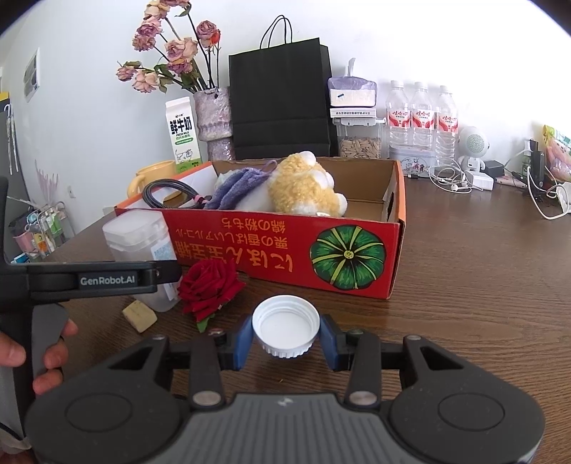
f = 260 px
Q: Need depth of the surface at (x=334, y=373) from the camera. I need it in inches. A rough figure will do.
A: Roughly 6 in.
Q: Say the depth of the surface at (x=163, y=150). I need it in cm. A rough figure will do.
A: The depth is 86 cm.
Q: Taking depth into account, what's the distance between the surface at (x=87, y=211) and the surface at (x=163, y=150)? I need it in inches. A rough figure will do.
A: Just about 33 in.
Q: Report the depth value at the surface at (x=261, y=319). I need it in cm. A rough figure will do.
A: 14 cm or so.
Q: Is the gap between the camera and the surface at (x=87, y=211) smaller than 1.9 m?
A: yes
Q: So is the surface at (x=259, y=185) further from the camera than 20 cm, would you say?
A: yes
